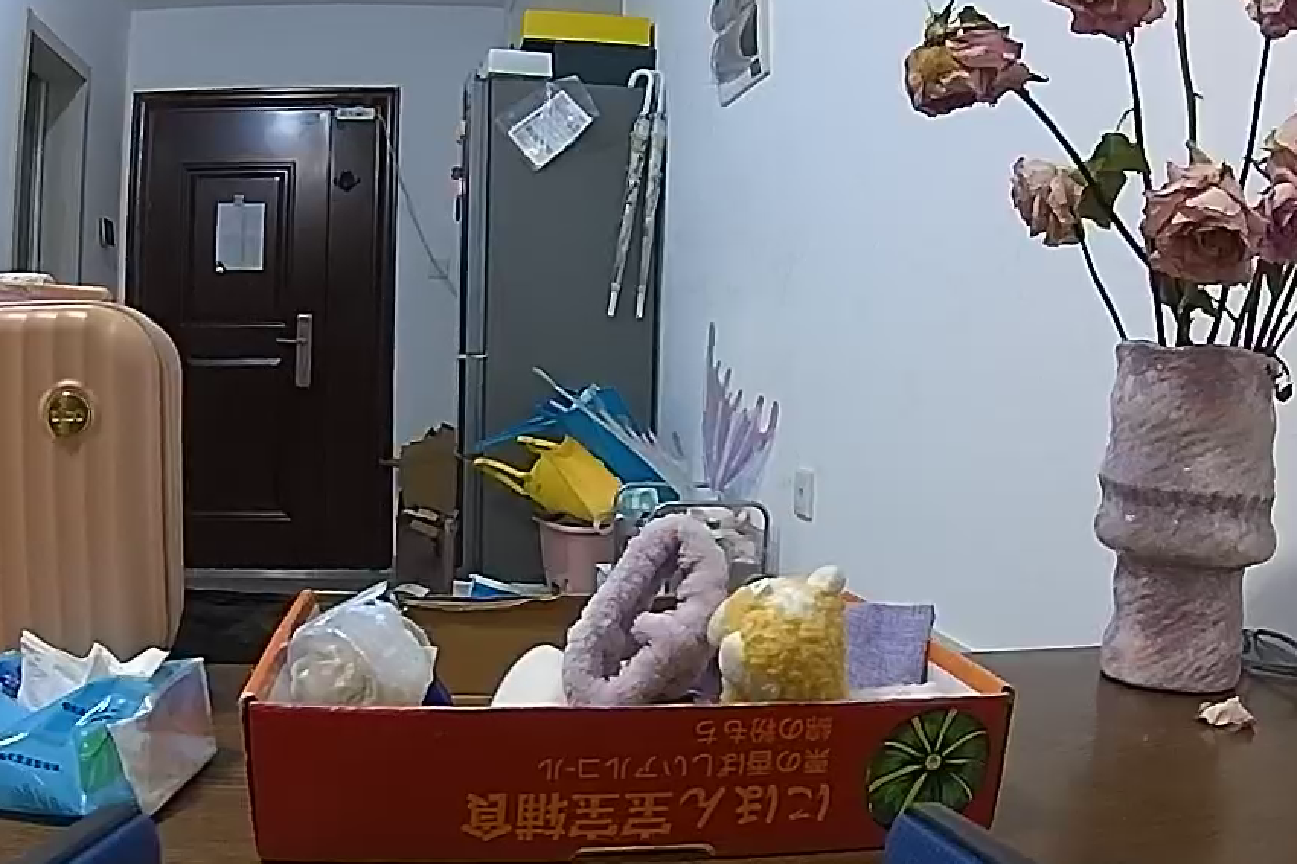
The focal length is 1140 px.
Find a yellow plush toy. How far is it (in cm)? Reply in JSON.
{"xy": [785, 643], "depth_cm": 44.8}
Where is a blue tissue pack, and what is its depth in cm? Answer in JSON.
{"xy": [58, 736], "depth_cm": 48.1}
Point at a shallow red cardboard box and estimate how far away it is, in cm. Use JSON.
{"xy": [622, 782], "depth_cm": 45.3}
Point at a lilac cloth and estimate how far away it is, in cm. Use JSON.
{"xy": [889, 643], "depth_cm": 55.4}
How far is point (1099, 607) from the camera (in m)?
1.14
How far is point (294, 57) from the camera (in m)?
4.55
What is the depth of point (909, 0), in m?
1.53
